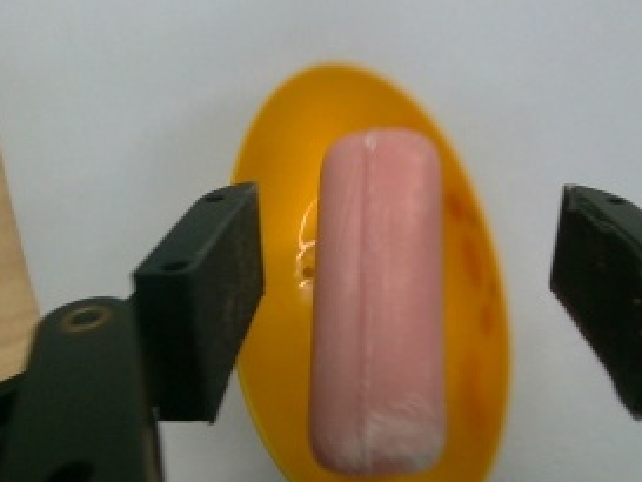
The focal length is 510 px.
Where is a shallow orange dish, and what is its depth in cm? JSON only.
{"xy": [478, 269], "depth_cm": 14.2}
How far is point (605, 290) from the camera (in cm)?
8.9
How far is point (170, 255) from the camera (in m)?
0.077
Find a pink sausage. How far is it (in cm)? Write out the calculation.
Position in the image: (377, 304)
Endpoints: (377, 130), (377, 478)
Apparent size = 478 - 130 = 348 px
Physical size ~ 7.4 cm
Depth = focal length * physical size / apparent size = 510 * 7.4 / 348 = 10.8 cm
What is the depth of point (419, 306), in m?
0.107
